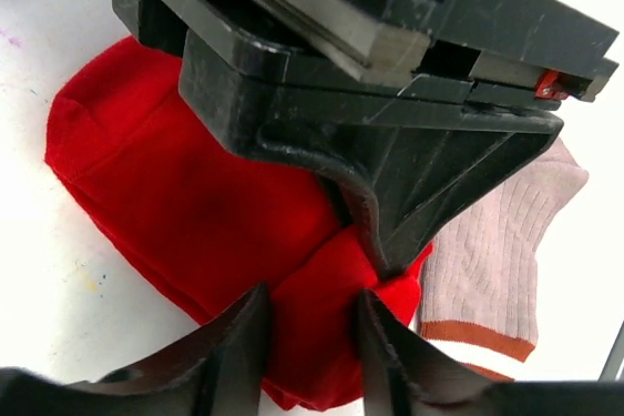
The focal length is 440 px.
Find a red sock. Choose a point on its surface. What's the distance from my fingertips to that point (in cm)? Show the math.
Where the fingertips would meet: pixel (312, 296), depth ≈ 14.9 cm
Red sock: pixel (210, 222), depth ≈ 14.9 cm
Forward = object depth − fingertip depth = 14.9 − 14.9 = 0.0 cm
Right of the fingertips ≈ -3.5 cm
Down from the fingertips ≈ -2.5 cm
Straight-line distance = √(forward² + right² + down²) = √(0.0² + (-3.5)² + (-2.5)²) = 4.3 cm
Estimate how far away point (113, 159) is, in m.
0.13
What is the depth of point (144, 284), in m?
0.14
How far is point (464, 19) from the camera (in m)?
0.06
